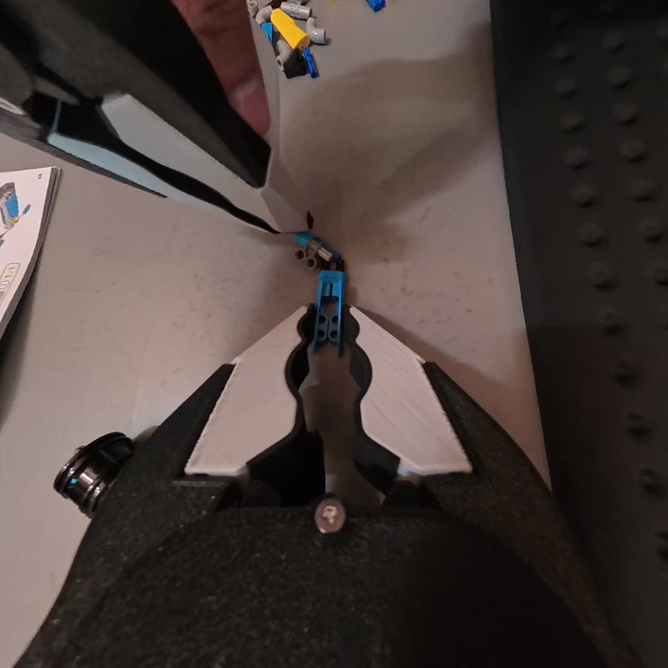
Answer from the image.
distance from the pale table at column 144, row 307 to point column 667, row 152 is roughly 11.6 inches
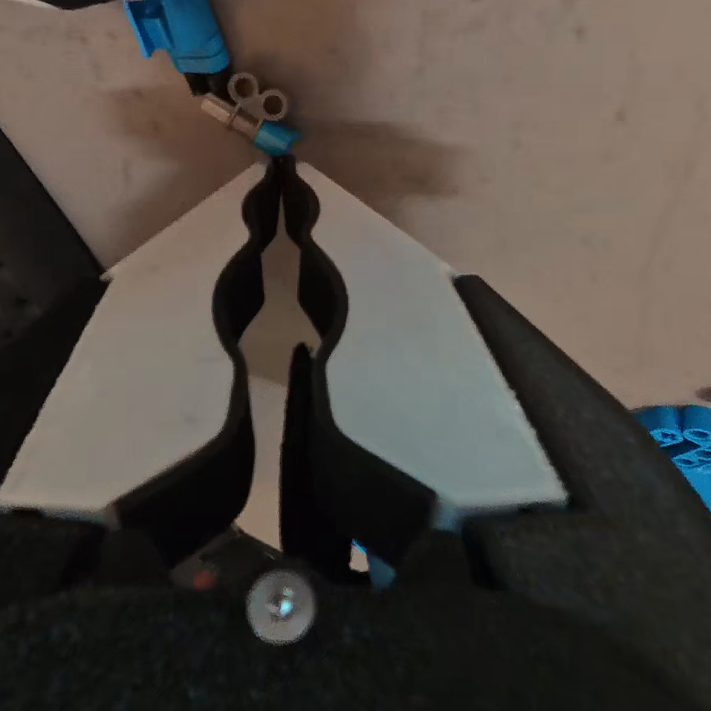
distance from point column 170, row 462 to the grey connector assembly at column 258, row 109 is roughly 3.9 inches
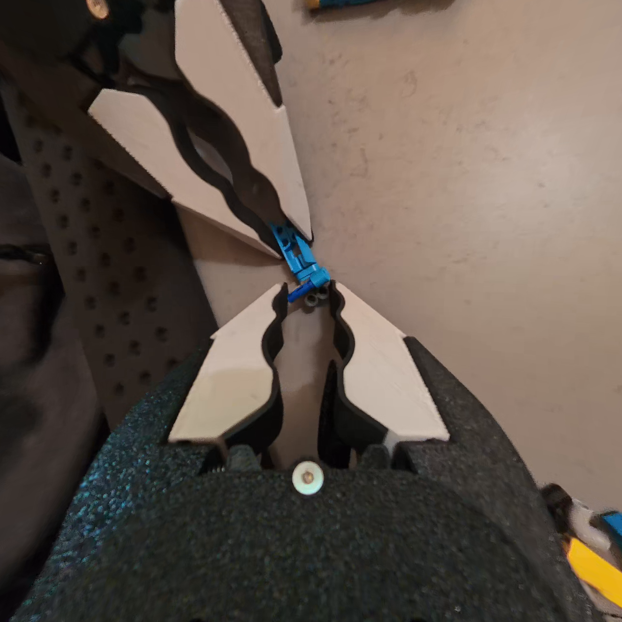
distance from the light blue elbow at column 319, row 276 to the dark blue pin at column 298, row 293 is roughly 0.6 inches
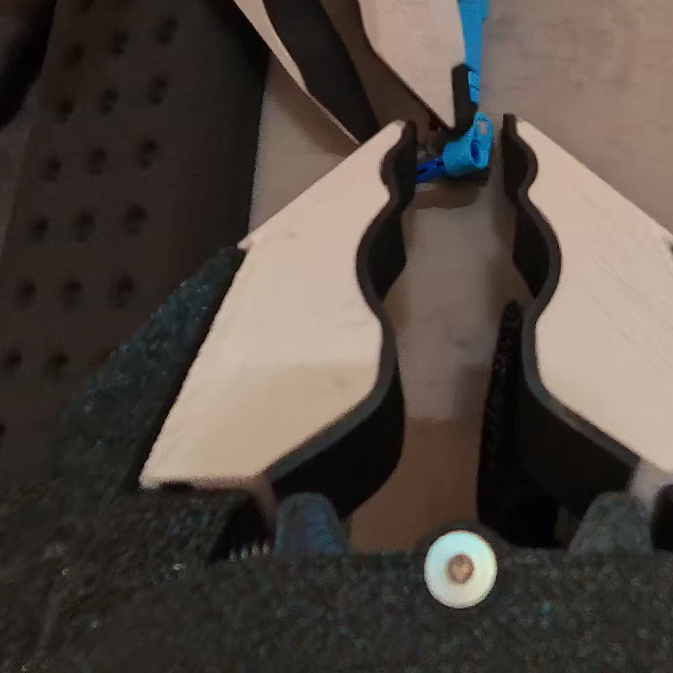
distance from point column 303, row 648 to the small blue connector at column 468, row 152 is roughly 4.2 inches
